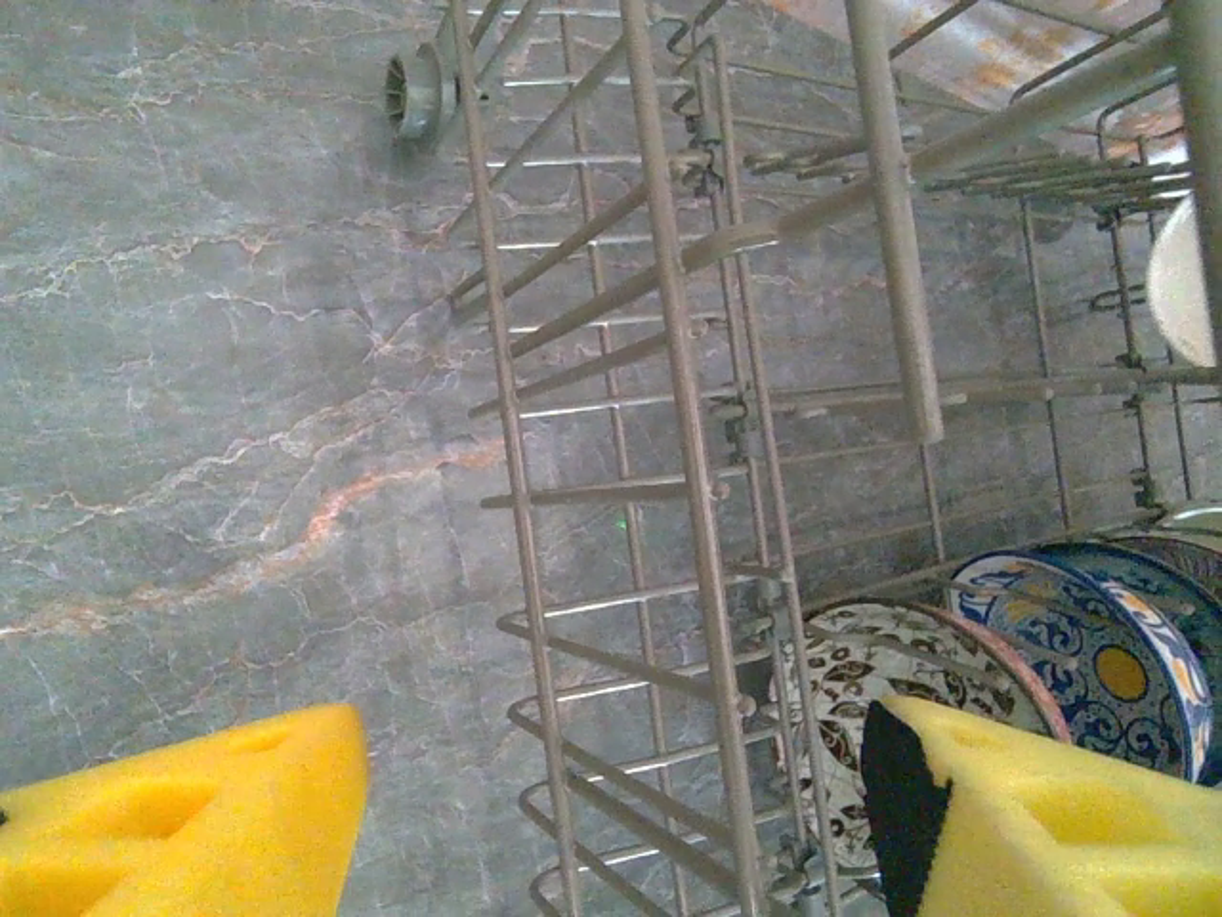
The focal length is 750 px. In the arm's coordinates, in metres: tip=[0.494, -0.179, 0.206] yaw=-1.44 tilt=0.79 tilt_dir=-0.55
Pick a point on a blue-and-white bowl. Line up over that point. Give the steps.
Blue-and-white bowl: pixel (1108, 640)
Spot straight below the gripper: (324, 629)
Offset right in the picture ≈ 0.308 m
Offset up in the picture ≈ -0.016 m
Picture right, in the arm's axes = (cos(yaw), sin(yaw)) = (cos(-1.44), sin(-1.44)) = (0.130, -0.991)
Picture up, in the arm's axes = (-sin(yaw), cos(yaw)) = (0.991, 0.130)
Move = offset right × picture right + offset up × picture up = 0.308 × (0.130, -0.991) + (-0.016) × (0.991, 0.130) = (0.024, -0.307) m
New position = tip + move = (0.494, -0.179) + (0.024, -0.307) = (0.518, -0.486) m
Distance to move = √(0.024² + (-0.307)²) = 0.308 m
Lined up already (within 0.02 m)? 0.308 ≥ 0.02, so no
